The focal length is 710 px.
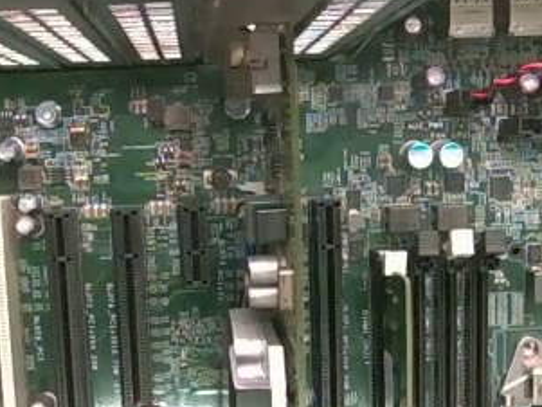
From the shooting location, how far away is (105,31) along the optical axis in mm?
150

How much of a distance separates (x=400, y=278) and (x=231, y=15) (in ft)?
0.326

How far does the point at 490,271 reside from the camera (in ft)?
0.718

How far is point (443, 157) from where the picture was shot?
22.4cm

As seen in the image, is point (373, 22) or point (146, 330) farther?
point (146, 330)

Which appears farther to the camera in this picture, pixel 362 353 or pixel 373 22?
pixel 362 353

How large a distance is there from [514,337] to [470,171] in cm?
5.6

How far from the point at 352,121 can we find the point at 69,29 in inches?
4.11

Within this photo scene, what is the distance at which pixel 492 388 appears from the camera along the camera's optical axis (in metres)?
0.235

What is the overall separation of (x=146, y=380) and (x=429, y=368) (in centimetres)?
9.1

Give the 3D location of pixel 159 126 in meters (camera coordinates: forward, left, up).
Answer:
(0.219, 0.035, 0.024)

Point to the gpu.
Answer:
[261,389]

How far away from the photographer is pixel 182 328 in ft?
0.737

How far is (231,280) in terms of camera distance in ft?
0.738

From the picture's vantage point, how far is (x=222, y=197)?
223mm

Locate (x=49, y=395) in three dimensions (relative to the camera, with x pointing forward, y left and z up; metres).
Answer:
(0.220, 0.071, -0.061)

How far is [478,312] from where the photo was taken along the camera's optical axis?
231 mm
